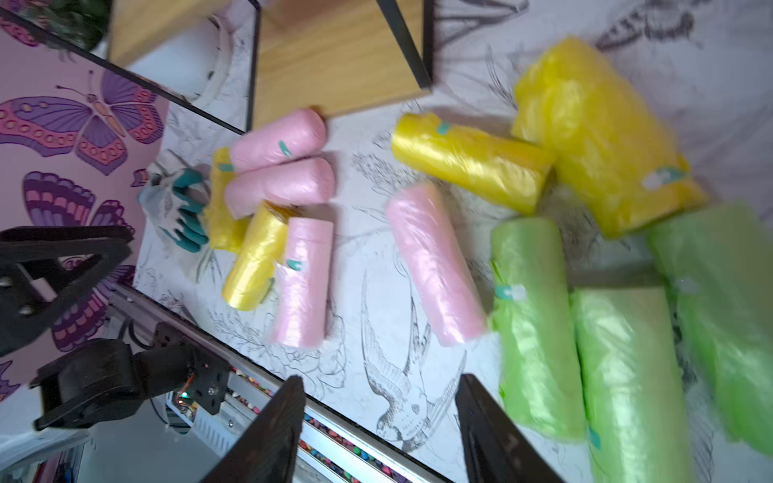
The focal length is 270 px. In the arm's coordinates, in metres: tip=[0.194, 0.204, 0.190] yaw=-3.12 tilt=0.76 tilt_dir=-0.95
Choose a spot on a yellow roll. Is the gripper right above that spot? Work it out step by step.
Yellow roll: at (495, 166)
Where the gripper would land: (463, 329)
Gap right in the image ≈ 0.029 m
Gap up in the image ≈ 0.119 m
Image right, in the arm's axes = (cos(yaw), sin(yaw)) = (cos(-3.12), sin(-3.12)) = (-1.000, -0.022)
Image up, in the arm's axes = (-sin(yaw), cos(yaw)) = (0.022, -1.000)
Move = gap right * image right + gap up * image up = 0.029 * (-1.000, -0.022) + 0.119 * (0.022, -1.000) = (-0.026, -0.120) m
Goal = tip + move = (0.194, 0.204) + (-0.026, -0.120) = (0.168, 0.084) m
Distance to move = sqrt((-0.026)^2 + (-0.120)^2) = 0.123 m
Lined up (within 0.02 m)? 0.123 >= 0.02, so no
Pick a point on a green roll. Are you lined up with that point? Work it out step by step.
Green roll: at (540, 386)
Where the gripper would land: (463, 329)
Gap right in the image ≈ 0.050 m
Gap up in the image ≈ -0.032 m
Image right, in the arm's axes = (cos(yaw), sin(yaw)) = (cos(-3.12), sin(-3.12)) = (-1.000, -0.022)
Image up, in the arm's axes = (-sin(yaw), cos(yaw)) = (0.022, -1.000)
Move = gap right * image right + gap up * image up = 0.050 * (-1.000, -0.022) + (-0.032) * (0.022, -1.000) = (-0.051, 0.031) m
Goal = tip + move = (0.194, 0.204) + (-0.051, 0.031) = (0.143, 0.235) m
Distance to move = sqrt((-0.051)^2 + 0.031^2) = 0.060 m
Lined up (within 0.02 m)? 0.060 >= 0.02, so no
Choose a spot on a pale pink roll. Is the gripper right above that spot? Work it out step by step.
Pale pink roll: at (422, 230)
Where the gripper would land: (463, 329)
Gap right in the image ≈ -0.032 m
Gap up in the image ≈ 0.077 m
Image right, in the arm's axes = (cos(yaw), sin(yaw)) = (cos(-3.12), sin(-3.12)) = (-1.000, -0.022)
Image up, in the arm's axes = (-sin(yaw), cos(yaw)) = (0.022, -1.000)
Move = gap right * image right + gap up * image up = -0.032 * (-1.000, -0.022) + 0.077 * (0.022, -1.000) = (0.034, -0.076) m
Goal = tip + move = (0.194, 0.204) + (0.034, -0.076) = (0.228, 0.128) m
Distance to move = sqrt(0.034^2 + (-0.076)^2) = 0.083 m
Lined up (within 0.02 m)? 0.083 >= 0.02, so no
